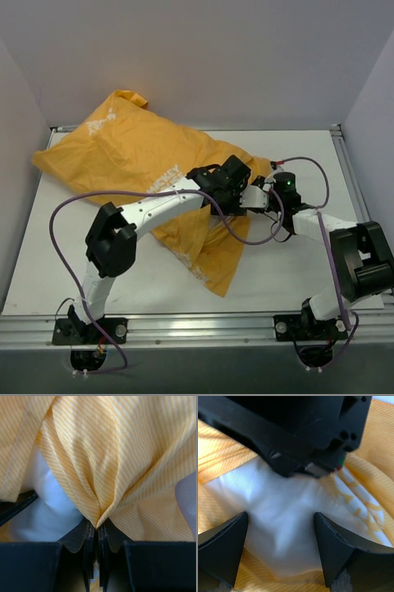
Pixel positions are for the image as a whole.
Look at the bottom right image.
> How far into the scene is the pillow seen at (283, 506), counting from the camera? Reply in plain English.
In camera coordinates, the pillow seen at (283, 506) has a depth of 14.9 cm.
> How far apart are the pillow seen at (283, 506) and the point at (213, 468) in real space, point to point? Reply in plain English.
The actual distance between the pillow seen at (283, 506) and the point at (213, 468) is close to 7.2 cm.
> What depth does the camera see the point at (365, 404) at? Reply in plain English.
The distance between the camera and the point at (365, 404) comes out to 6.7 cm.
> I need the actual distance from the point at (365, 404) to the point at (291, 495), not the on-screen one. Reply in plain English.
In the real scene, the point at (365, 404) and the point at (291, 495) are separated by 9.8 cm, point to point.
> If I'm looking through this camera, how far away is the point at (214, 542)? Reply in plain English.
The point at (214, 542) appears at a camera distance of 8.0 cm.
> Could you check which is nearer to the camera, the point at (330, 562) or the point at (213, 468)? Reply in plain English.
For the point at (330, 562) versus the point at (213, 468), closer to the camera is the point at (330, 562).
> what is distance of the point at (256, 507) to the camera
Reply in plain English.
The point at (256, 507) is at a depth of 14.7 cm.
